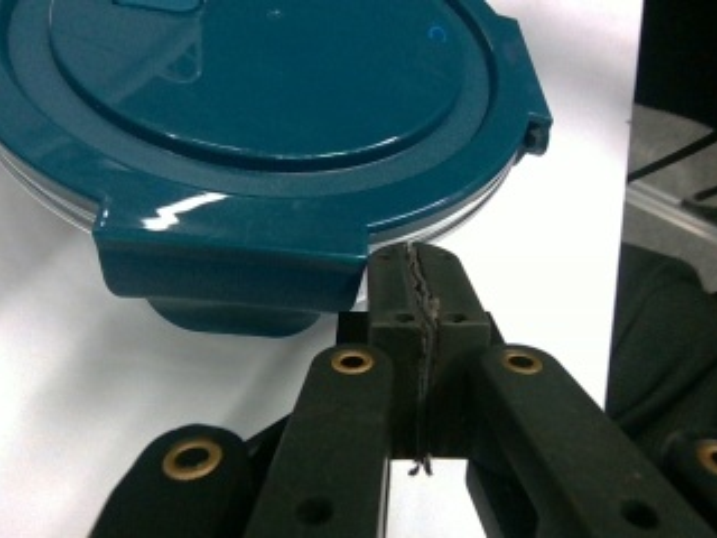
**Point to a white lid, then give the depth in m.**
I can't spot any white lid.

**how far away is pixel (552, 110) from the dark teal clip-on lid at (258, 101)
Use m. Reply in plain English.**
Approximately 0.191 metres.

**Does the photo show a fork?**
No

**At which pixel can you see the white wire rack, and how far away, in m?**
The camera can't see the white wire rack from here.

